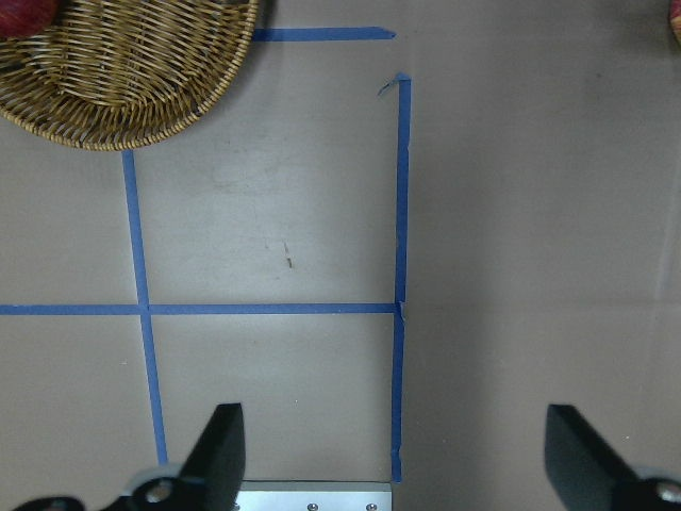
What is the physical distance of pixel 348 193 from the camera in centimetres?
43.3

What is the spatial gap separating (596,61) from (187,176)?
353 millimetres

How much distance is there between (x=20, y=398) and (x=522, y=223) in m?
0.512

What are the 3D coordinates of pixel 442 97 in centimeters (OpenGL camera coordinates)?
(7.6, 13.0, -41.1)

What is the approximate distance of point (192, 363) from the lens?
479 mm

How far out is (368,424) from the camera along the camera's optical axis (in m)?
0.495

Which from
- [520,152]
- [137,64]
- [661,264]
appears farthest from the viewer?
[661,264]

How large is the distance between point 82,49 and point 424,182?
0.295 metres

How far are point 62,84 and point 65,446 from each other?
1.168ft

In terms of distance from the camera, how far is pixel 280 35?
0.398 meters

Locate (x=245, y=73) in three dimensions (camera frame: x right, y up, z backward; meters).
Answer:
(-0.085, 0.148, -0.406)

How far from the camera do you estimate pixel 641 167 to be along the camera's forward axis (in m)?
0.426

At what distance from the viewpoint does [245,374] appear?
1.580 feet

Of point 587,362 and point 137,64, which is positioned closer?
point 137,64

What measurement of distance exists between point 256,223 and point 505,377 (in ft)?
0.913

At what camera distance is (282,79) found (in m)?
0.407

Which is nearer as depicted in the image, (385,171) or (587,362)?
(385,171)

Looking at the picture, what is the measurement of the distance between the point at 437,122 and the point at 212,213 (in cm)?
21.0

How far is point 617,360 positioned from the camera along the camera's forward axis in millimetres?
475

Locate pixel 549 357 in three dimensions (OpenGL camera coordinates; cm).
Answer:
(19.1, -9.8, -47.4)

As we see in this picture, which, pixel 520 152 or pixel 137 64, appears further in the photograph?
pixel 520 152

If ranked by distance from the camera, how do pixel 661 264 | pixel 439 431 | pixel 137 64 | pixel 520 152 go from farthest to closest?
1. pixel 439 431
2. pixel 661 264
3. pixel 520 152
4. pixel 137 64

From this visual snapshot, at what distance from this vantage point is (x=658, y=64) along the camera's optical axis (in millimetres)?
404
